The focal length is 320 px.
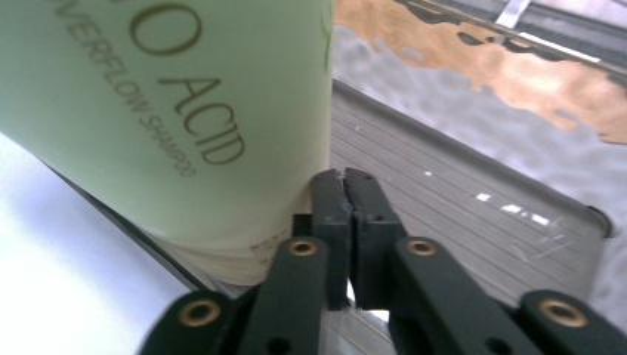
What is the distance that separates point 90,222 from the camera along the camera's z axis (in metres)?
0.180

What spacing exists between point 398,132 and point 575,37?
137.6 centimetres

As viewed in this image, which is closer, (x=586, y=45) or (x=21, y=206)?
(x=21, y=206)

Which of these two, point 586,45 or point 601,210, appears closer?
point 601,210

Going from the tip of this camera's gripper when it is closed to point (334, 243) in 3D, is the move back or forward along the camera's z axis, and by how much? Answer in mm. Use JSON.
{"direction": "back", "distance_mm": 35}

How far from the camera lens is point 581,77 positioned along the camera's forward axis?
5.18 inches

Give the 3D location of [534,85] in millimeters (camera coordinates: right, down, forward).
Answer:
(100, -42, 144)

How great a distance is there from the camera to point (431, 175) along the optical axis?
18.6 centimetres

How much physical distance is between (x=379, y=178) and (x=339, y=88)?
0.242ft

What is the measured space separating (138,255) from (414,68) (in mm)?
181

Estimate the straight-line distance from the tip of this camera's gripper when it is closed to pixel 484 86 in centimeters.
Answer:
10.4

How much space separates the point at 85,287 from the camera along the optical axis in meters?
0.163

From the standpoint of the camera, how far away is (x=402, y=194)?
0.182 meters

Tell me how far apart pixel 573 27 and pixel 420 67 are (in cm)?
142.4

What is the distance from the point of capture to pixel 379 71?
0.195 metres

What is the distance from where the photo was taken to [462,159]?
0.190 m

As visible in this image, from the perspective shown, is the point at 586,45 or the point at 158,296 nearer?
the point at 158,296

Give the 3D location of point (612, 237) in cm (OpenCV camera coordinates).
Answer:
(15.2, 3.1, 16.2)

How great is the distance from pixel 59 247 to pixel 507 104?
247 mm

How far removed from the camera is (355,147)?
0.648 feet

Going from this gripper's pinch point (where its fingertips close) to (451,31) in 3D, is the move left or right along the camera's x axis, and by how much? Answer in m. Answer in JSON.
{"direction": "right", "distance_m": 0.055}

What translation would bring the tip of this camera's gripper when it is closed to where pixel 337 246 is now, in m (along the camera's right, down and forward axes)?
(-0.003, 0.010, -0.035)

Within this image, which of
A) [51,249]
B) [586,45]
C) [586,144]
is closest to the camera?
[586,144]

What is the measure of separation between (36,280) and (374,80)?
21.9cm

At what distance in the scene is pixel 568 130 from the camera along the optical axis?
0.494 feet

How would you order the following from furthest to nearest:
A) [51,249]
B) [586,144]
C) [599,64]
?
[51,249] → [586,144] → [599,64]

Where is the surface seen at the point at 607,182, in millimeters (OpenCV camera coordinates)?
(145, 3, 157)
